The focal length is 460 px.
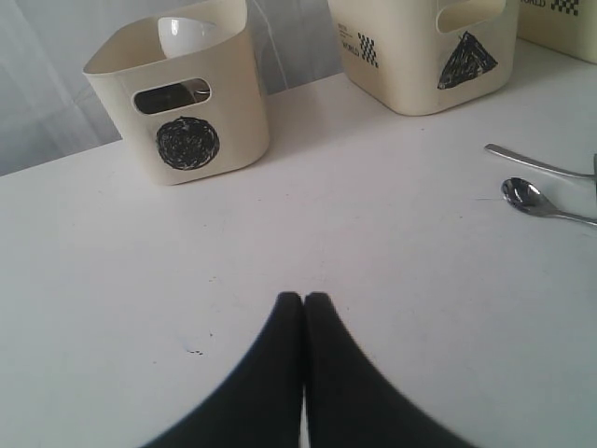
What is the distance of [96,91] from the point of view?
0.45m

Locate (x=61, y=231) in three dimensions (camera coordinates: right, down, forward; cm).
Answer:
(-25.6, 3.1, 50.3)

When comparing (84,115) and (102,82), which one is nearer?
(102,82)

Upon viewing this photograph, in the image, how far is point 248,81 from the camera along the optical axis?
1.566 ft

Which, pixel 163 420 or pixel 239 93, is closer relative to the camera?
pixel 163 420

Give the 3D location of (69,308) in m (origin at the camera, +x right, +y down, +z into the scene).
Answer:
(-0.190, 0.088, 0.387)

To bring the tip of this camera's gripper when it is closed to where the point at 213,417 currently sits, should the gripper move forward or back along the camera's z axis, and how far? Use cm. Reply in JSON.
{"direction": "back", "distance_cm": 5.4}

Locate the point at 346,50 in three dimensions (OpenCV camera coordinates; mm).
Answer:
(66, -204, 617)

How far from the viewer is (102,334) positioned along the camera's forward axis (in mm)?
352

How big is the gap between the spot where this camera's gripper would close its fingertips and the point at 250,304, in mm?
229

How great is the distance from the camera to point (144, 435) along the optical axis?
27.0 centimetres

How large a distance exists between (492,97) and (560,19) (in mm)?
161

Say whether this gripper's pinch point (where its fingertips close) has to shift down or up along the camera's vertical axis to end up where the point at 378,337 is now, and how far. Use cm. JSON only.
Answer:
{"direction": "down", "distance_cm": 5.2}

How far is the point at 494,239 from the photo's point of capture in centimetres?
34.1

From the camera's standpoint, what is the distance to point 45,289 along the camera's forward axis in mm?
419

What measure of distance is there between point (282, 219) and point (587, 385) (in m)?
0.26

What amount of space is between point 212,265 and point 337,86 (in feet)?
1.30

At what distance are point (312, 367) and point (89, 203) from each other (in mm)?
523

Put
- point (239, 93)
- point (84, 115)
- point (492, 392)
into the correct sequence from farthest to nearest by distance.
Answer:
point (84, 115) > point (239, 93) > point (492, 392)

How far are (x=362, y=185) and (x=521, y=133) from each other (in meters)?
0.17

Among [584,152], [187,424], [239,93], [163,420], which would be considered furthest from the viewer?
[239,93]

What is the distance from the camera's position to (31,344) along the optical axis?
0.36 meters

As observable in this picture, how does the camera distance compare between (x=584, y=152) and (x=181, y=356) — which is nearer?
(x=181, y=356)

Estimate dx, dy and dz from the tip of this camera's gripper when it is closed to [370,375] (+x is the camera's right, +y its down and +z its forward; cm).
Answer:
(1.1, -0.2, -4.0)

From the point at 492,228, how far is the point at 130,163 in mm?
464

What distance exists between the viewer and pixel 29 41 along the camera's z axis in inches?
25.68

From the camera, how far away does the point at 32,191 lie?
0.61 m
